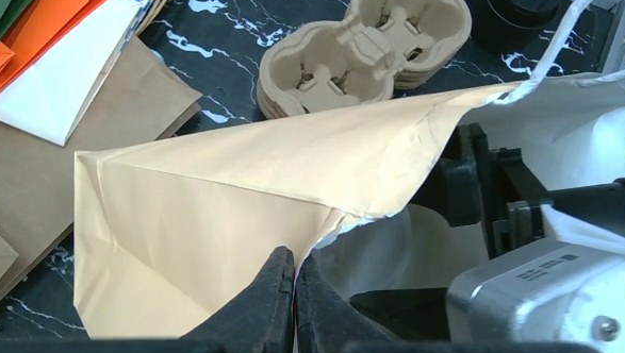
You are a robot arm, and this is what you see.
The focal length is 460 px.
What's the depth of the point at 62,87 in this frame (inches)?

approximately 15 inches

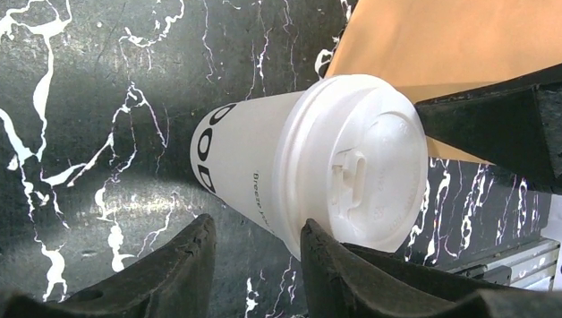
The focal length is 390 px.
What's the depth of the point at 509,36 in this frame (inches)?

approximately 8 inches

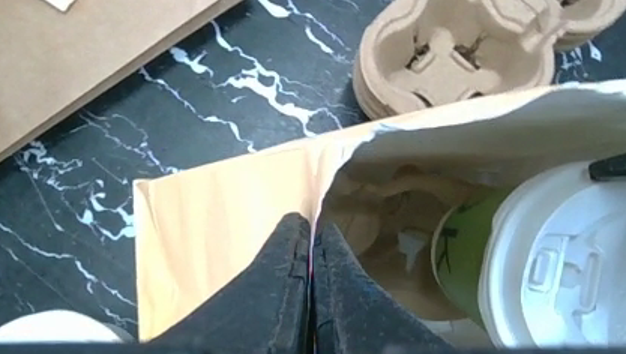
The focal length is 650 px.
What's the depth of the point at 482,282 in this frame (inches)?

approximately 9 inches

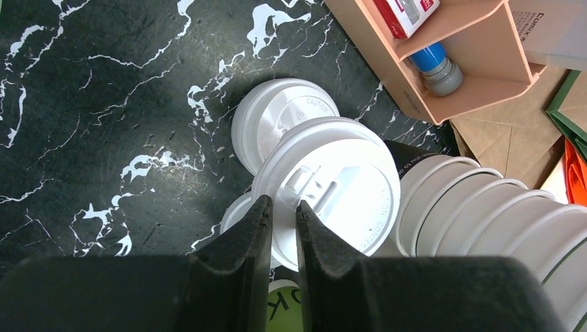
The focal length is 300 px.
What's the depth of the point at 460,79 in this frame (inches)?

approximately 11 inches

